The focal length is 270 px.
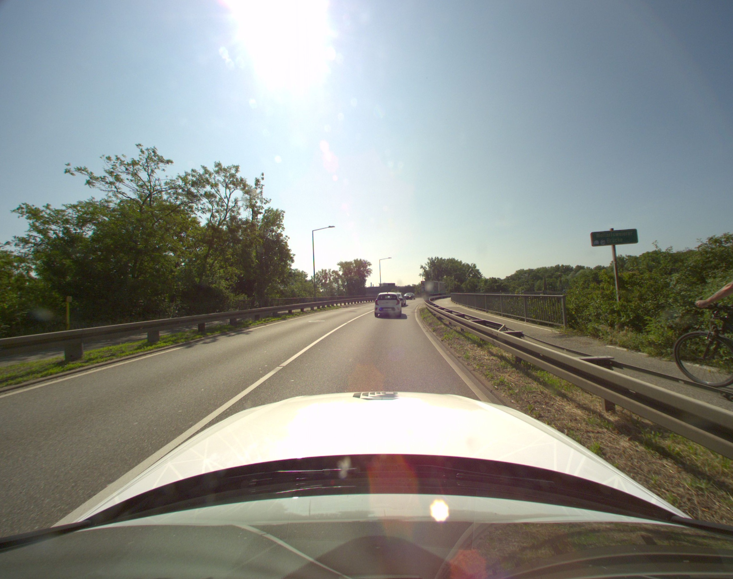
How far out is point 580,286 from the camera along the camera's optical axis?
25.7 feet

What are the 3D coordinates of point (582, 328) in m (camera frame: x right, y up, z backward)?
(5.51, -1.05, -7.17)

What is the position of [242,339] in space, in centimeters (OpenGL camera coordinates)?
(-418, -164, -887)

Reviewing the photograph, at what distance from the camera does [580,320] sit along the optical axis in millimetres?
7465

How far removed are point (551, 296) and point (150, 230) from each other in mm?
15926

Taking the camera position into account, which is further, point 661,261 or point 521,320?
point 521,320

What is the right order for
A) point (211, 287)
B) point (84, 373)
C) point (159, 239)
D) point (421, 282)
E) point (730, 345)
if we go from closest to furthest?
point (730, 345) < point (84, 373) < point (159, 239) < point (211, 287) < point (421, 282)

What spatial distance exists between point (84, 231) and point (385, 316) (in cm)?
1514

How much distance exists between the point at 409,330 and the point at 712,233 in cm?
785

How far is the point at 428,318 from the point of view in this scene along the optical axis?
42.5 ft

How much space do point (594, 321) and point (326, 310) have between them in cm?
1790

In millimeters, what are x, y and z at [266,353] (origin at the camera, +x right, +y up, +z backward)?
(-2535, -1575, -6638)

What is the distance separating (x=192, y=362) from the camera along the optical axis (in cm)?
593

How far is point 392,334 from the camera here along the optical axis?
9.62m

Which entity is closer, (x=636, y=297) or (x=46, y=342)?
(x=46, y=342)

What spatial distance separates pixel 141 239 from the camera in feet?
42.5

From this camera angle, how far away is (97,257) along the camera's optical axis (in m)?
10.2

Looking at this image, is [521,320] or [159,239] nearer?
[521,320]

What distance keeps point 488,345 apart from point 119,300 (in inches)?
525

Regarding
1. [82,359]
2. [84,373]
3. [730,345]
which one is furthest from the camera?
[82,359]

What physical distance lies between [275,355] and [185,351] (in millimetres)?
2538

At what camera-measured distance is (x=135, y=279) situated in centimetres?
1196

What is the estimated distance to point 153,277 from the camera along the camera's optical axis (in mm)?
12172
